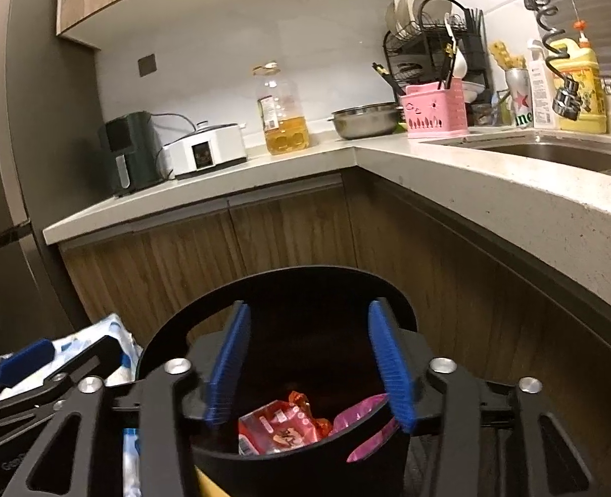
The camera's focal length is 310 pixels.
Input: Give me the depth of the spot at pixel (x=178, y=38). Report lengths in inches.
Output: It's roughly 40.5 in from the lens.
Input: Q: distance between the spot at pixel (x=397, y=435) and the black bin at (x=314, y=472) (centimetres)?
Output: approx 6.1 cm
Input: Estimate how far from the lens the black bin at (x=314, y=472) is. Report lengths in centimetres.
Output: 13.7 cm.
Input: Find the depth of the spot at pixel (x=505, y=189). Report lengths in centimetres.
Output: The depth is 18.4 cm.
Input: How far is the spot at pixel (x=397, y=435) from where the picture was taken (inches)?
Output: That's 6.5 in.
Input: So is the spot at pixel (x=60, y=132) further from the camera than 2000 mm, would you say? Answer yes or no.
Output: no
